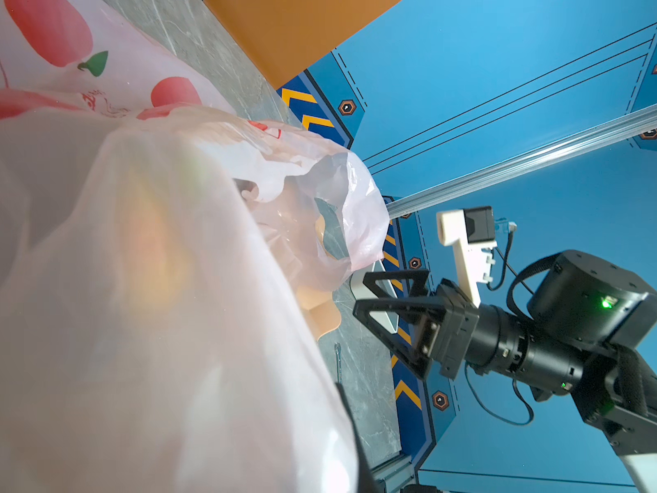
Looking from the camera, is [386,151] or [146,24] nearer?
[146,24]

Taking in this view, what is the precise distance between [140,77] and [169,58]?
0.040 metres

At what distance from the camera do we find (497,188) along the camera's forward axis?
0.910m

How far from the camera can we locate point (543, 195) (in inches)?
32.74

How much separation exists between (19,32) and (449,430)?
0.982 m

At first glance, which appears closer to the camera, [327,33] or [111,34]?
[111,34]

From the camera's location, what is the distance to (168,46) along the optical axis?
393 mm

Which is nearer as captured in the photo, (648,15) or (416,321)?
(416,321)

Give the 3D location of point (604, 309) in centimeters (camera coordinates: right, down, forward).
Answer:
(21.7, 4.6, 21.6)

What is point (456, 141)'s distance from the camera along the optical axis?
81.7cm

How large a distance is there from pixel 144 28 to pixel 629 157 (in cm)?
114.3

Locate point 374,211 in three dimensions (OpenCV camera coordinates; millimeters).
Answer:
(51, -36, 302)

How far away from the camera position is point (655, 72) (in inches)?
25.27

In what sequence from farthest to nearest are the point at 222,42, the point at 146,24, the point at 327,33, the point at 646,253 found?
1. the point at 646,253
2. the point at 327,33
3. the point at 222,42
4. the point at 146,24

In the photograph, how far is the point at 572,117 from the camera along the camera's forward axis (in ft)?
2.494

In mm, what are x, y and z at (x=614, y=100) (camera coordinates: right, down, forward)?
(750, -357, 711)

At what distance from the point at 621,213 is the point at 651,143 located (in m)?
0.205

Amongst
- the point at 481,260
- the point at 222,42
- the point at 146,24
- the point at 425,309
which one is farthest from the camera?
the point at 222,42

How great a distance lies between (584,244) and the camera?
0.738 meters

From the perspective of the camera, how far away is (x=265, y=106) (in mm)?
576

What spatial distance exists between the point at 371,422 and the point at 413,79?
2.492 ft

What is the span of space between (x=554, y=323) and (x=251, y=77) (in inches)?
24.07

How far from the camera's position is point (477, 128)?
782mm
